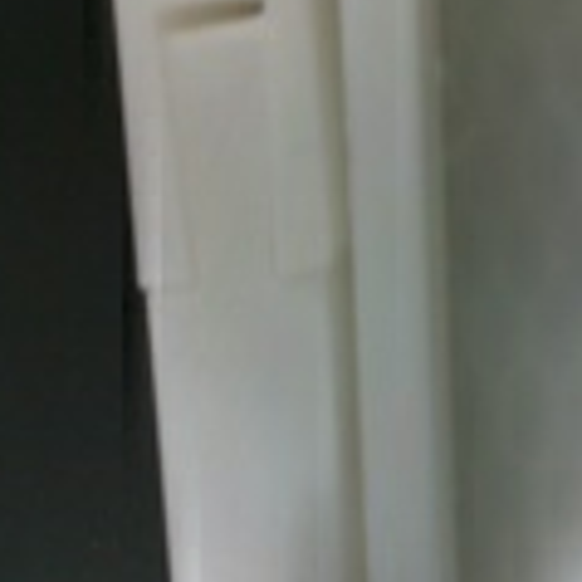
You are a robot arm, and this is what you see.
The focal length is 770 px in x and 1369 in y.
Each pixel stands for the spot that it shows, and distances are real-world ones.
Quick check: how far is the spot at (x=276, y=207) from the spot at (x=212, y=144)? About 0.8cm
Depth of the spot at (x=320, y=447) from the viewer? About 8.0cm
I'm trying to figure out if the spot at (x=12, y=515) or the spot at (x=212, y=144) is closer to the camera. Which? The spot at (x=212, y=144)
I want to know how far the spot at (x=129, y=17) is from the camera. About 8.2cm
From this vantage point, how far off is the spot at (x=276, y=207)? About 7.9cm
How far is the spot at (x=207, y=178) from me, looking through this camera? About 8.1cm
For this image, determine the depth of the spot at (x=286, y=545). About 8.3cm
